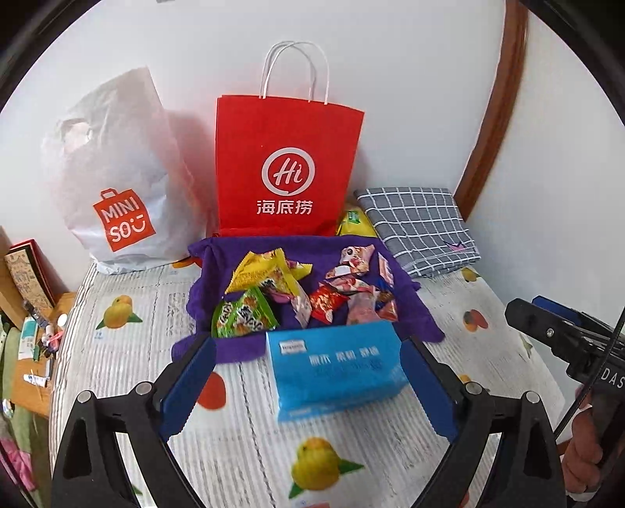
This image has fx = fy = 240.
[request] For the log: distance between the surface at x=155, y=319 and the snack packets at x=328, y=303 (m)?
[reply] Close to 0.254 metres.
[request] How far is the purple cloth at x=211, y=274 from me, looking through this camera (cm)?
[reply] I'd estimate 34.6 centimetres.
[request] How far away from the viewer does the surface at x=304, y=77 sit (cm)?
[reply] About 32.9 centimetres.
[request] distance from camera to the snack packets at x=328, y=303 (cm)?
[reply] 33.8 centimetres or so.
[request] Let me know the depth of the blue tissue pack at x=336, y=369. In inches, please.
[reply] Estimated at 8.9 inches.
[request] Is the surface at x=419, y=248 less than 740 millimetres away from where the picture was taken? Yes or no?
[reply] Yes
